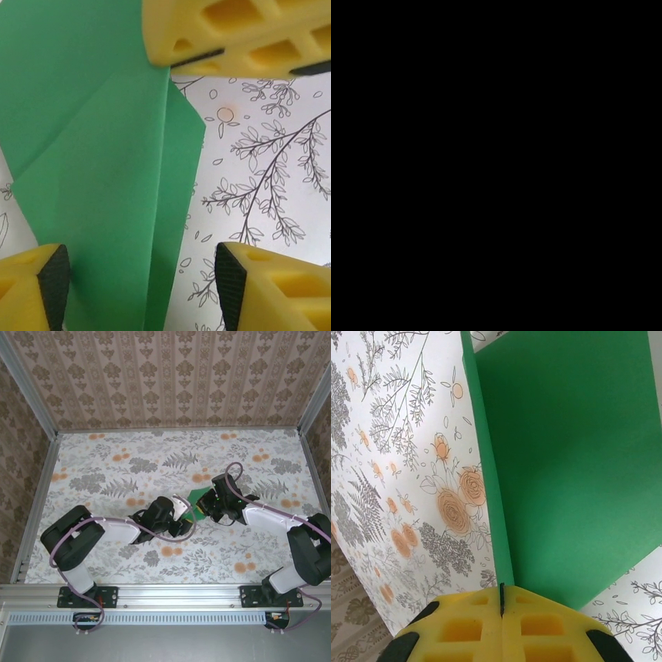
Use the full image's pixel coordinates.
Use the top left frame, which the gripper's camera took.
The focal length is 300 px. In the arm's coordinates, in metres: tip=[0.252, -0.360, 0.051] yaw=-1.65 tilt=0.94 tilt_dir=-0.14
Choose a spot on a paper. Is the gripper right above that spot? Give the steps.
Paper: pixel (96, 161)
Spot straight below the gripper: (141, 256)
Offset right in the image ≈ -0.015 m
Offset up in the image ≈ 0.029 m
Image right, in the arm's axes = (cos(yaw), sin(yaw)) = (cos(-1.65), sin(-1.65)) = (-0.079, -0.997)
Image up, in the arm's axes = (-sin(yaw), cos(yaw)) = (0.997, -0.079)
Move = offset right × image right + offset up × image up = -0.015 × (-0.079, -0.997) + 0.029 × (0.997, -0.079) = (0.030, 0.013) m
Target = tip + move = (0.252, -0.360) + (0.030, 0.013) = (0.282, -0.347) m
Length of the move = √(0.030² + 0.013²) = 0.033 m
Lined up (within 0.02 m)? 0.033 ≥ 0.02, so no
